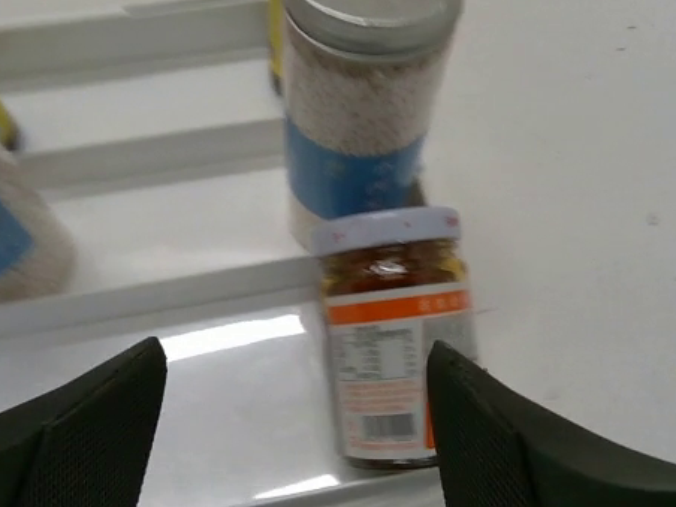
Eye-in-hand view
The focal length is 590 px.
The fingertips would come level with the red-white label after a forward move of 39 millimetres.
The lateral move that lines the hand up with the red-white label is 28 millimetres right.
